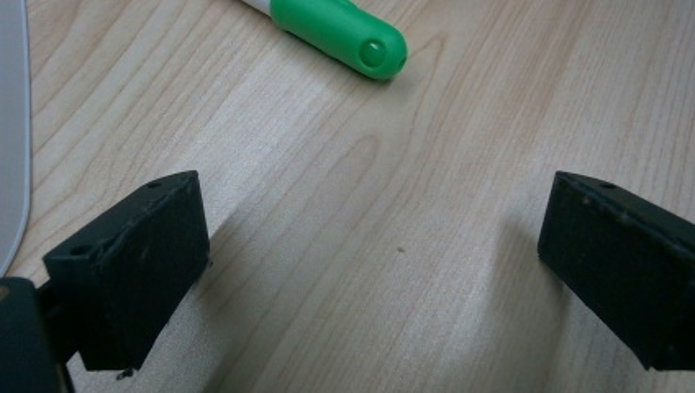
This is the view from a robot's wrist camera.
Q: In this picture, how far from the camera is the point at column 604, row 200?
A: Around 6.7 centimetres.
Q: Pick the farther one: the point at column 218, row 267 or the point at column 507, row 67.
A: The point at column 507, row 67 is further.
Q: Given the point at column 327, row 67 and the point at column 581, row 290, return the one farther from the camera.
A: Looks like the point at column 327, row 67.
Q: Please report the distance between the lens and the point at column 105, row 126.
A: 11.1 centimetres.
